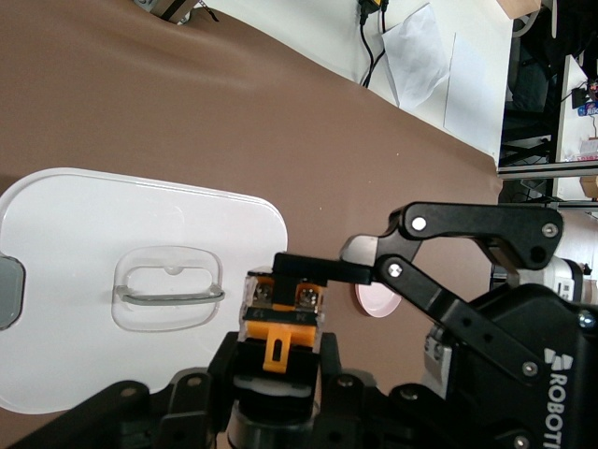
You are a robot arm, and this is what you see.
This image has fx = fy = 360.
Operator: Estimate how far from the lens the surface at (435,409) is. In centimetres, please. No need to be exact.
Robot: Seen from the camera, the surface at (435,409) lies at a depth of 10 cm.
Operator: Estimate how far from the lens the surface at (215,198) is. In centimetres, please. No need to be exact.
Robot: Seen from the camera, the surface at (215,198) lies at a depth of 45 cm.
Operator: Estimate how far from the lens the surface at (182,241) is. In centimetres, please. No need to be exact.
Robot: Seen from the camera, the surface at (182,241) lies at a depth of 42 cm.
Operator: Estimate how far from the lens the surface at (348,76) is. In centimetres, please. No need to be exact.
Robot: Seen from the camera, the surface at (348,76) lies at a depth of 80 cm.
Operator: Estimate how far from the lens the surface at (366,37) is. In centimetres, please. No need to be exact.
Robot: Seen from the camera, the surface at (366,37) lies at a depth of 83 cm.
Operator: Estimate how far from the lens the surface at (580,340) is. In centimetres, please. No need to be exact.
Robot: Seen from the camera, the surface at (580,340) lies at a depth of 11 cm.
